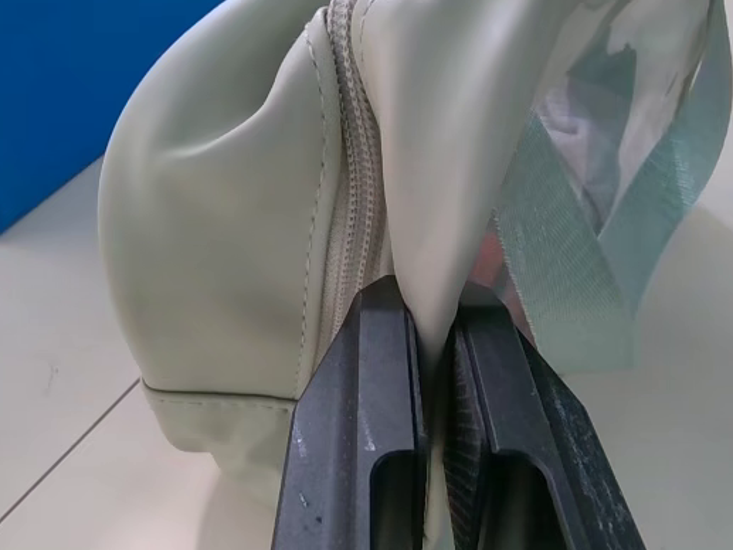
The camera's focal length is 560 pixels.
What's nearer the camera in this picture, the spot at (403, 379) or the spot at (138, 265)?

the spot at (403, 379)

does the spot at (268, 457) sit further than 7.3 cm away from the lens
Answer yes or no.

yes

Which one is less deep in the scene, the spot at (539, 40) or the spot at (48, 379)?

the spot at (539, 40)

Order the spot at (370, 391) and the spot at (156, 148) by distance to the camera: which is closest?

the spot at (370, 391)

